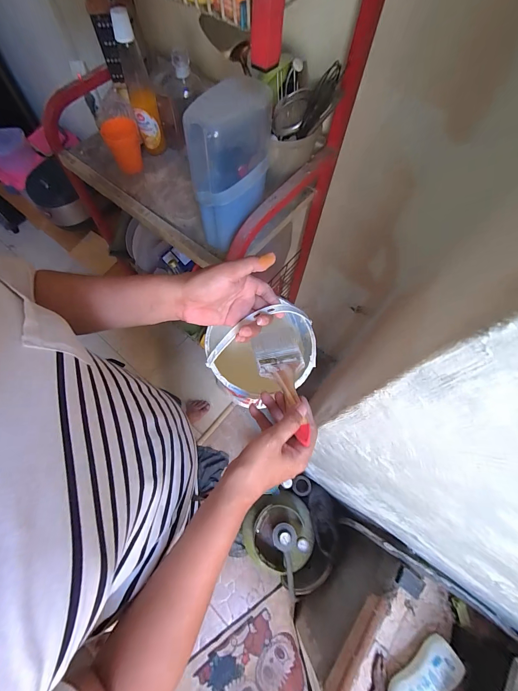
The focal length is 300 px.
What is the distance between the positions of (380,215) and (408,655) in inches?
42.13

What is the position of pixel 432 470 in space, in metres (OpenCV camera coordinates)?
(0.190, 0.137, 0.355)

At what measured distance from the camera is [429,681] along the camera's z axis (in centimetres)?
68.2

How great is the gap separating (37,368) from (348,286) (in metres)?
0.981

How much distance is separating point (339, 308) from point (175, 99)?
0.790 metres

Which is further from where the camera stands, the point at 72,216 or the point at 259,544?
the point at 72,216

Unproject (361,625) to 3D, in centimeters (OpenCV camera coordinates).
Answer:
(23.9, 66.8, 76.8)

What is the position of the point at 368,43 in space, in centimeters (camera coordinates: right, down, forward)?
(18.0, -50.6, 49.7)

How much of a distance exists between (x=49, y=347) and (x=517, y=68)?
84.6cm

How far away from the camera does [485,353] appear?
18.4 centimetres

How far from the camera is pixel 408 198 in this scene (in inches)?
31.12

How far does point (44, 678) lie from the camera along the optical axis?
7.05 inches

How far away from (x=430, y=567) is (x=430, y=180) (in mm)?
927

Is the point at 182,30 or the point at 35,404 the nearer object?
the point at 35,404

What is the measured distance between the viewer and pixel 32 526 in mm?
186

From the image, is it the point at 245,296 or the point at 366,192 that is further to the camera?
the point at 366,192

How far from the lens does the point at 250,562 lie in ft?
3.941

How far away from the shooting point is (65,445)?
0.747ft

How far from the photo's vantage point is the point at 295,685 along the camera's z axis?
107.0cm

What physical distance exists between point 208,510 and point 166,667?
132mm

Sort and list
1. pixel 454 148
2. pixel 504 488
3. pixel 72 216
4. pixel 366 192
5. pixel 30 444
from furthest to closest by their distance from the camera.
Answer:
pixel 72 216 > pixel 366 192 > pixel 454 148 > pixel 504 488 > pixel 30 444

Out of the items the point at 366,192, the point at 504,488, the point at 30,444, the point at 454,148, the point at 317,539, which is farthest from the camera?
the point at 317,539

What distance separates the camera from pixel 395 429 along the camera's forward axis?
0.343m
